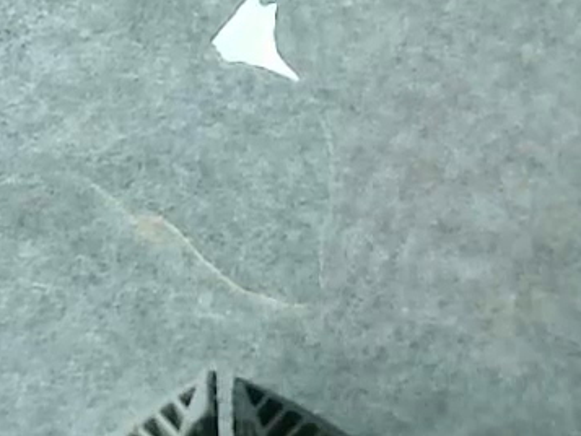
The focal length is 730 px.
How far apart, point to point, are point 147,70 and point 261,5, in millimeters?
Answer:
30
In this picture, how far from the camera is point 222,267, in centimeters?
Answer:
15.3
